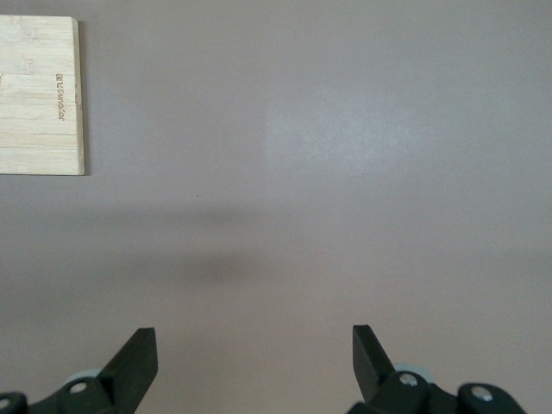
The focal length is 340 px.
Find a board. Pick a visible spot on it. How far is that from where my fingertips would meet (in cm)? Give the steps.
Where the fingertips would meet: pixel (256, 329), depth ≈ 16.4 cm
Board: pixel (40, 103), depth ≈ 51.1 cm
Ahead = object depth - fingertip depth = 51.1 - 16.4 = 34.7 cm
Right of the fingertips ≈ -35.6 cm
Down from the fingertips ≈ -22.1 cm
Straight-line distance = sqrt(ahead^2 + right^2 + down^2) = sqrt(34.7^2 + (-35.6)^2 + (-22.1)^2) = 54.4 cm
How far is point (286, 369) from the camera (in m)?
0.578
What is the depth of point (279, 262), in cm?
55.5
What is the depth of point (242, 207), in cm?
54.5
